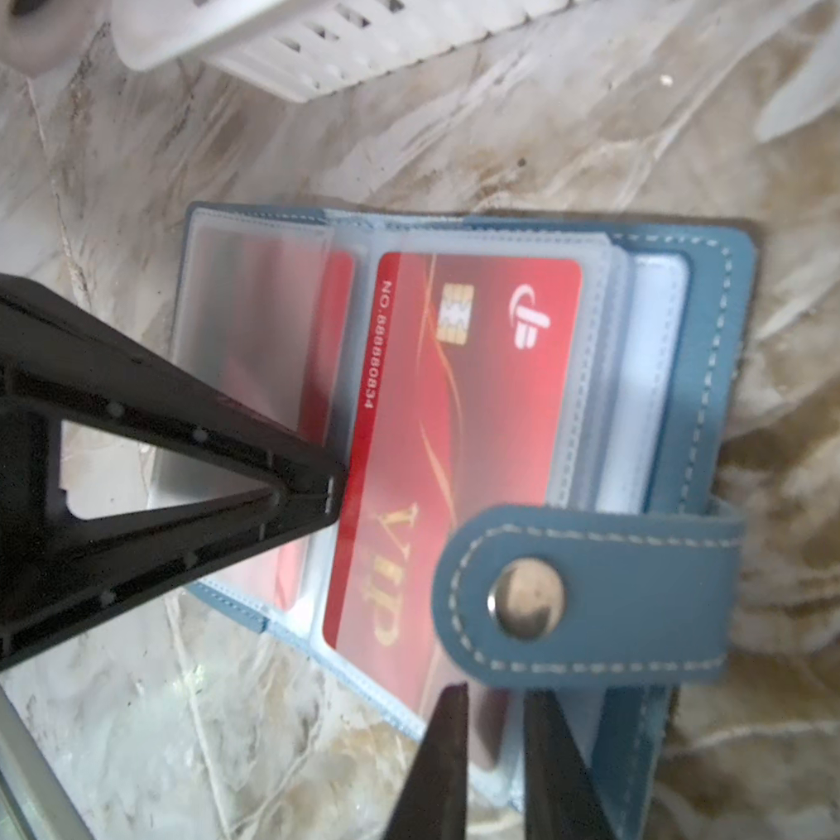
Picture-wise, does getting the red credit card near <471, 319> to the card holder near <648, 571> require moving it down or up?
down
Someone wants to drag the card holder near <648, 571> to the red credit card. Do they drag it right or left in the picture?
left
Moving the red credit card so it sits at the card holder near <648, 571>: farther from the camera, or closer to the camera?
closer
